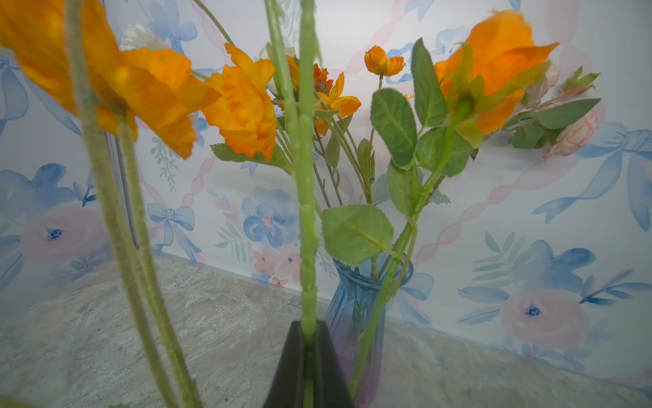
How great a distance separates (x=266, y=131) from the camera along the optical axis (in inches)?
5.71

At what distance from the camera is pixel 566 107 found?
288 mm

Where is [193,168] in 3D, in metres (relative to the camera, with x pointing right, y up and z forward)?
(-0.266, 0.077, 0.532)

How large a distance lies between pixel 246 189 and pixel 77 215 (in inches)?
15.03

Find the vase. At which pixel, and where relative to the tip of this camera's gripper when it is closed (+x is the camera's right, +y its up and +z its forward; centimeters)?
(357, 307), offset (6.3, -7.2, 19.4)

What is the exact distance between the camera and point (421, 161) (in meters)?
0.147

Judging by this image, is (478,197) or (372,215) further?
(478,197)

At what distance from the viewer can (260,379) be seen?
1.156 feet

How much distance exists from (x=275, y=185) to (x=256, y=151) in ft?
1.135

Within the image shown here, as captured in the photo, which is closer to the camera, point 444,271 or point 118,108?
point 118,108

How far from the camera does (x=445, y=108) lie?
0.154 metres

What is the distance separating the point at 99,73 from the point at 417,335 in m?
0.561

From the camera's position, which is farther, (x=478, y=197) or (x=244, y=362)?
(x=478, y=197)

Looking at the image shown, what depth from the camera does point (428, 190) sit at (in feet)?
0.448

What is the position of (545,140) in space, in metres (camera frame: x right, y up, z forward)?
(0.344, 0.086, 0.331)

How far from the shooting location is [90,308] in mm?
426

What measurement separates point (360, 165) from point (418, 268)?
0.290 metres

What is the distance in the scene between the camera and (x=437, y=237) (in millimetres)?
448
